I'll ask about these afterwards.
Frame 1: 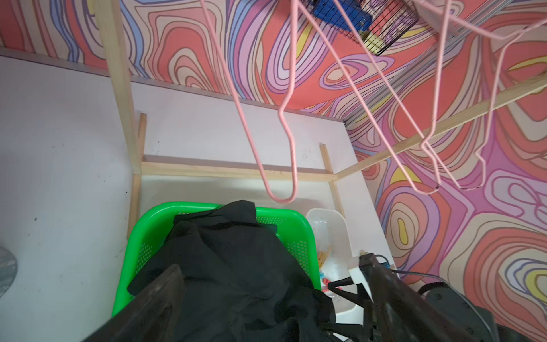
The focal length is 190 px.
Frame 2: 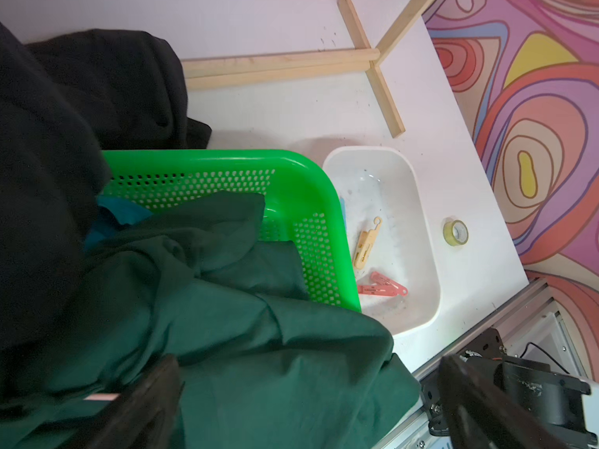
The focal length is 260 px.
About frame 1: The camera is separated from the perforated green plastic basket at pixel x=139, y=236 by 12.2 inches.
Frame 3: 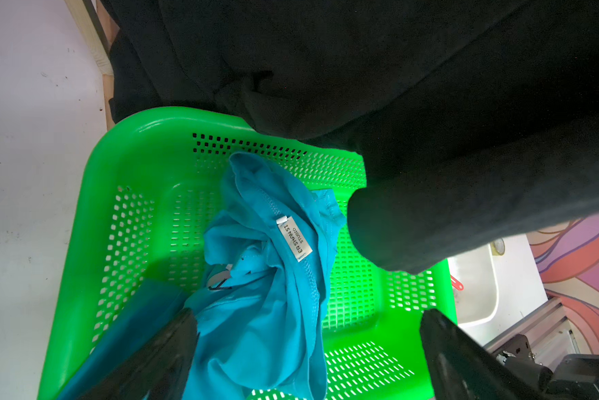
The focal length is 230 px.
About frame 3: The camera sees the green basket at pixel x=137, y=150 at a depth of 7.6 inches.
